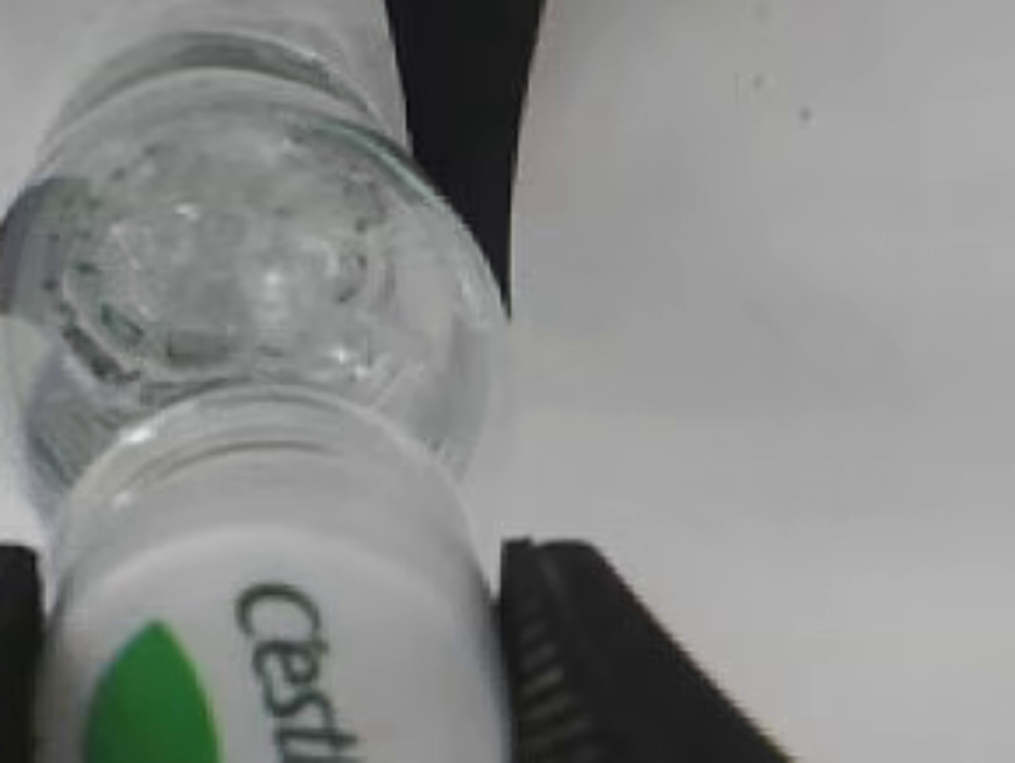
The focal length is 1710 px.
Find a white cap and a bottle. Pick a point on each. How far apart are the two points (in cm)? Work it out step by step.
White cap: at (271, 698), depth ~ 10.3 cm
Bottle: at (232, 355), depth ~ 15.5 cm
Gap in the image plane ~ 2.0 cm
Depth gap = 15.5 - 10.3 = 5.2 cm
Straight-line distance = sqrt(gap in the image plane**2 + depth gap**2) = sqrt(2.0**2 + 5.2**2) = 5.6 cm
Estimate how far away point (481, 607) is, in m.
0.11
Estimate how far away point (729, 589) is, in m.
0.30
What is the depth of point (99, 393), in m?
0.16
